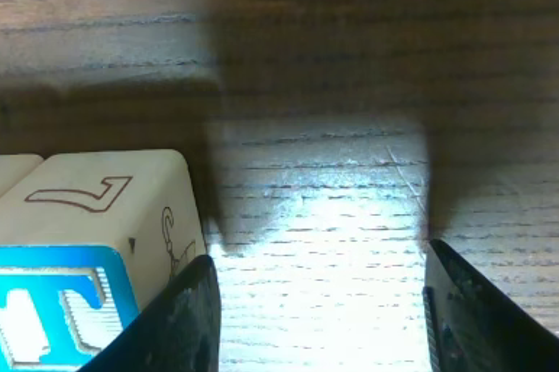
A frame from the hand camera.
How far would the fingers have to move in a straight line to touch the cube at pixel (65, 258)?
~4.6 cm.
